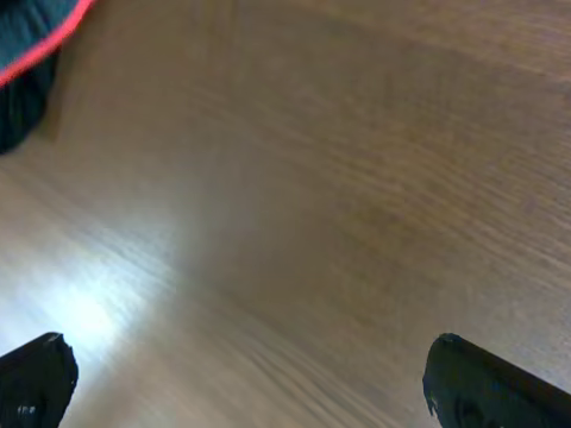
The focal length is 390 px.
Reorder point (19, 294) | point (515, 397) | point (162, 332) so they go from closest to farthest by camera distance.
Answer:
point (515, 397) → point (162, 332) → point (19, 294)

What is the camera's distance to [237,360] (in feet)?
1.049

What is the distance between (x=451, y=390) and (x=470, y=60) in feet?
0.727

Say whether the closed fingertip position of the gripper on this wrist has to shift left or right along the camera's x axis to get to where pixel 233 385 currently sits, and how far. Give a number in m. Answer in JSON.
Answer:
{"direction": "left", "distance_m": 0.035}

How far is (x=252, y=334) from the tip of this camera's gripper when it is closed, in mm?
229

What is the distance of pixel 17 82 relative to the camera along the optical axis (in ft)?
1.199

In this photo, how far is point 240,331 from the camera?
0.317 meters

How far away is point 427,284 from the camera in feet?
0.860

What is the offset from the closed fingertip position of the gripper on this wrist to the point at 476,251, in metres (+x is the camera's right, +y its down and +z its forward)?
(0.127, -0.011, 0.157)

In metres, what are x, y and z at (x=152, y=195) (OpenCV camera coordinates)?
(-0.123, -0.017, 0.347)

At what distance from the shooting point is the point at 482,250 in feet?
0.819

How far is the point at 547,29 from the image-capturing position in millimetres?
233

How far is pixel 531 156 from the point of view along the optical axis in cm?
23.9

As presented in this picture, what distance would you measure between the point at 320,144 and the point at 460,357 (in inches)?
8.50

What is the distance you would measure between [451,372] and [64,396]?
91 mm

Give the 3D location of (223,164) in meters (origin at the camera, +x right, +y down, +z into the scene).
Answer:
(-0.052, -0.041, 0.317)

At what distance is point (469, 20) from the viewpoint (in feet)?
0.812

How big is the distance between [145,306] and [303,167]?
20.1cm

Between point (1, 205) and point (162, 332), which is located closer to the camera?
point (162, 332)

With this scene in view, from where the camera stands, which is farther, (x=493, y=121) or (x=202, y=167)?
(x=202, y=167)

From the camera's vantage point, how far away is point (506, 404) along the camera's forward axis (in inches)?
2.86

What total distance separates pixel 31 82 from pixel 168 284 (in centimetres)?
25.9

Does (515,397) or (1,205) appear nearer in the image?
(515,397)

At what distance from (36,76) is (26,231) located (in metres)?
0.175

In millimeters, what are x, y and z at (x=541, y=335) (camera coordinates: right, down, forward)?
(149, 72, 240)

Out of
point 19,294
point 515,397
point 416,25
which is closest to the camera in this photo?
point 515,397

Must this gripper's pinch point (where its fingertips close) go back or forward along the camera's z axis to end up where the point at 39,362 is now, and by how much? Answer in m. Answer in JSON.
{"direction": "back", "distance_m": 0.017}
